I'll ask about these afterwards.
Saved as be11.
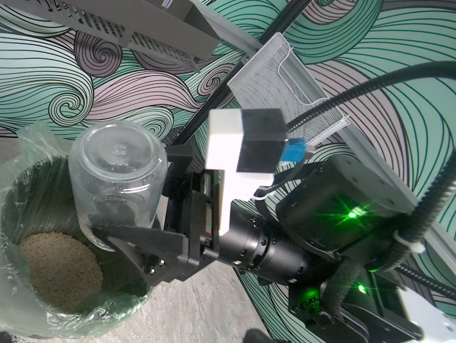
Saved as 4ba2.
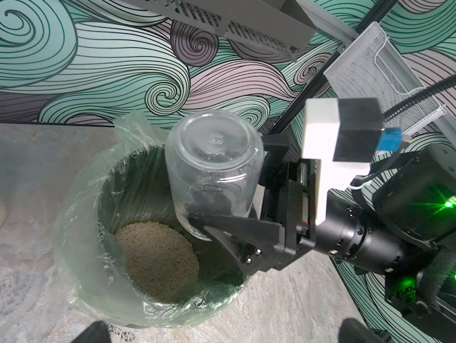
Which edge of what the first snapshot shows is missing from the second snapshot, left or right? right
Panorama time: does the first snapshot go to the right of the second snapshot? yes
